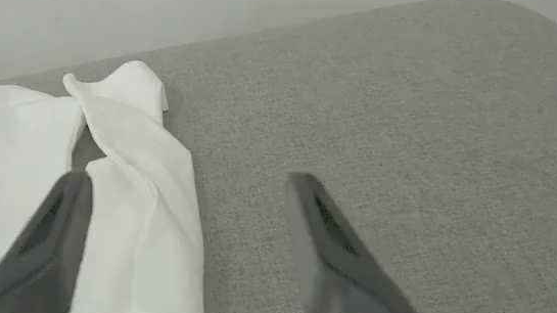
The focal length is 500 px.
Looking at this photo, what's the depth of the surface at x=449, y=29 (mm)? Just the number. 439
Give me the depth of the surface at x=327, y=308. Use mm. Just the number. 87
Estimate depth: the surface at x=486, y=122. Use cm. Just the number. 33.1
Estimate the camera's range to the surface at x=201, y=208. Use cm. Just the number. 27.7
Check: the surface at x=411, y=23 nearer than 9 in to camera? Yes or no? no
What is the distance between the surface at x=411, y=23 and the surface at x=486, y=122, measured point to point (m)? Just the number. 0.153
